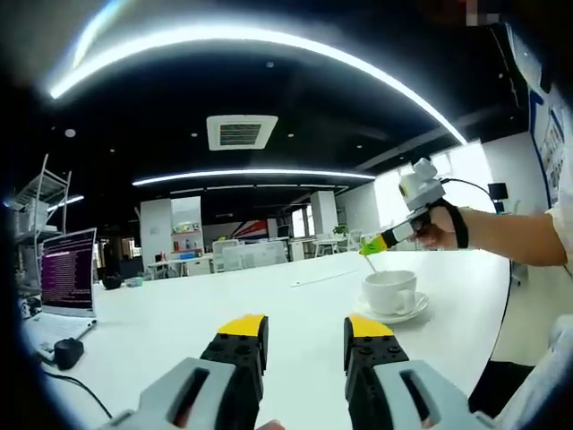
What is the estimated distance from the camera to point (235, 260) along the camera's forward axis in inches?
48.32

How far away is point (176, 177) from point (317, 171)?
3378 millimetres

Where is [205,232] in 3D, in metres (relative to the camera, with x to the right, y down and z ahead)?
(-2.770, 0.010, 5.007)

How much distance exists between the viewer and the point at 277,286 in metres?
0.641

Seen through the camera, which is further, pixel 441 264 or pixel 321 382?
pixel 441 264

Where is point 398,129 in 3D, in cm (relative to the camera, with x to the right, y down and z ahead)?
(182.6, -191.2, 280.1)

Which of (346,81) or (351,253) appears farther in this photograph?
(346,81)

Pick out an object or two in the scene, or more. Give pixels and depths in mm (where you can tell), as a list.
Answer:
- wide white table (179, 313): 388 mm
- laptop (67, 288)
- white cup (389, 290): 259 mm
- saucer (391, 318): 251 mm

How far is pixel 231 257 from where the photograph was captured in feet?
4.017

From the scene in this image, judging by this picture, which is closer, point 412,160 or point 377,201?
point 412,160

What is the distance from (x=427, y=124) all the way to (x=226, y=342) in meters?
3.999

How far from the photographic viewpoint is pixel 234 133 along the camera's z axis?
90.85 inches

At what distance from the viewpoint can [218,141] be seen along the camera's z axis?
240.9 cm

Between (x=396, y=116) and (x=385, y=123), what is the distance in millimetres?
248

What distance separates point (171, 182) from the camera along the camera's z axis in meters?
3.760

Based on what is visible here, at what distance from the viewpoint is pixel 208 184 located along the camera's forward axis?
14.792 feet

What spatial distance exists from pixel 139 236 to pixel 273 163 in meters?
4.437

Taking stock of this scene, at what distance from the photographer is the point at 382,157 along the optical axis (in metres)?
4.123
